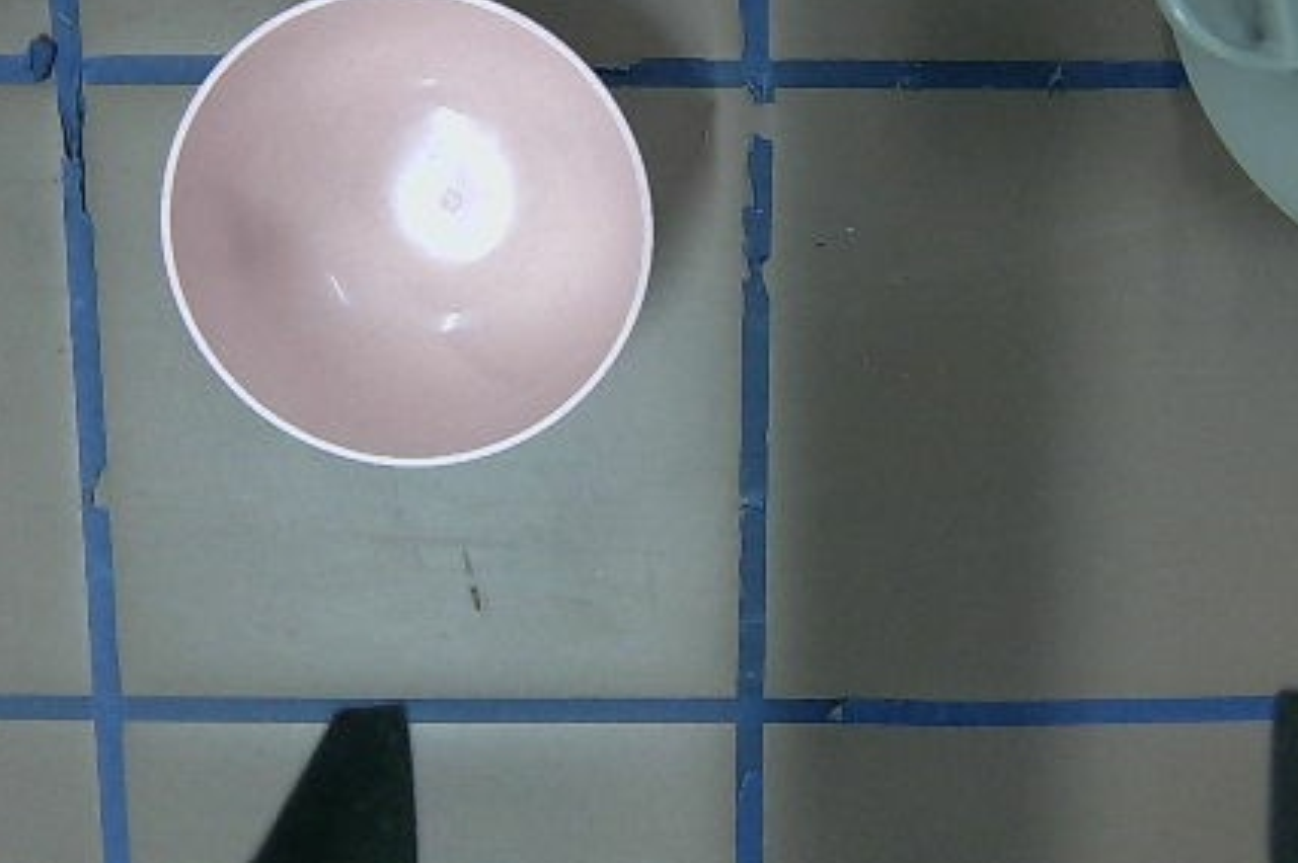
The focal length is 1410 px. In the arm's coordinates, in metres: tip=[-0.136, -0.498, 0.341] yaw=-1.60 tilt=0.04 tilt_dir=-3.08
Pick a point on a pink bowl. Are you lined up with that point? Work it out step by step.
Pink bowl: at (405, 211)
Spot straight below the gripper: (754, 251)
Offset right in the picture ≈ -0.122 m
Offset up in the picture ≈ 0.016 m
Picture right, in the arm's axes = (cos(yaw), sin(yaw)) = (cos(-1.60), sin(-1.60)) = (-0.029, -1.000)
Picture up, in the arm's axes = (-sin(yaw), cos(yaw)) = (1.000, -0.029)
Move = offset right × picture right + offset up × picture up = -0.122 × (-0.029, -1.000) + 0.016 × (1.000, -0.029) = (0.020, 0.122) m
Goal = tip + move = (-0.136, -0.498) + (0.020, 0.122) = (-0.116, -0.376) m
Distance to move = √(0.020² + 0.122²) = 0.124 m
Lined up (within 0.02 m)? 0.124 ≥ 0.02, so no
